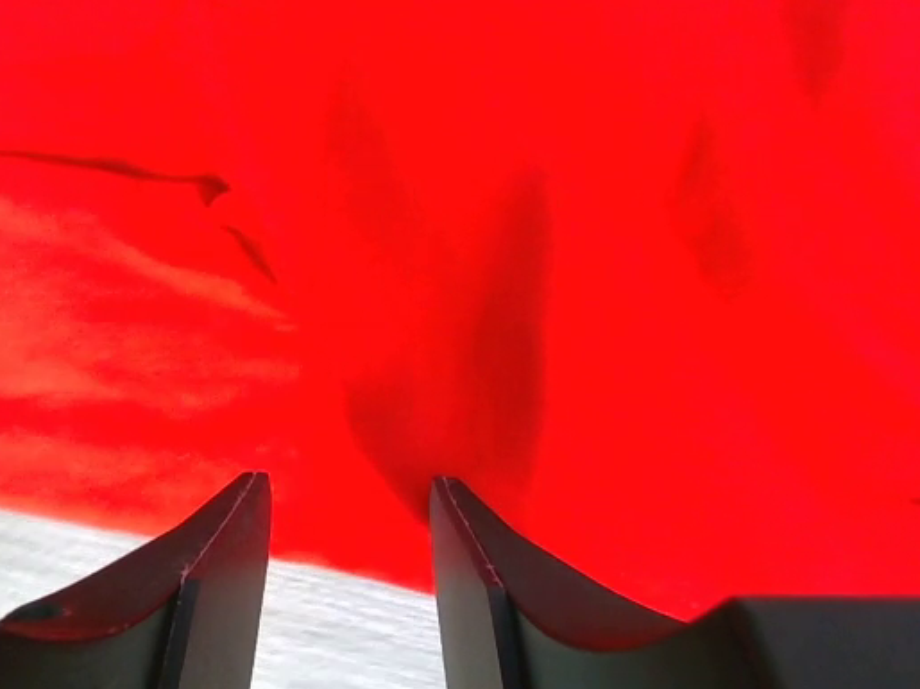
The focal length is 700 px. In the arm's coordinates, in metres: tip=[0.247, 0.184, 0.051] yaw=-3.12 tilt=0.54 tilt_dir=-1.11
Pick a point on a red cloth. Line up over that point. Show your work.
Red cloth: at (589, 233)
Spot straight below the gripper: (363, 459)
Gap right in the image ≈ 0.044 m
Gap up in the image ≈ 0.053 m
Image right, in the arm's axes = (cos(yaw), sin(yaw)) = (cos(-3.12), sin(-3.12)) = (-1.000, -0.022)
Image up, in the arm's axes = (-sin(yaw), cos(yaw)) = (0.022, -1.000)
Move = gap right × image right + gap up × image up = 0.044 × (-1.000, -0.022) + 0.053 × (0.022, -1.000) = (-0.043, -0.054) m
New position = tip + move = (0.247, 0.184) + (-0.043, -0.054) = (0.204, 0.130) m
Length of the move = √((-0.043)² + (-0.054)²) = 0.069 m
Lined up already (within 0.02 m)? 0.069 ≥ 0.02, so no
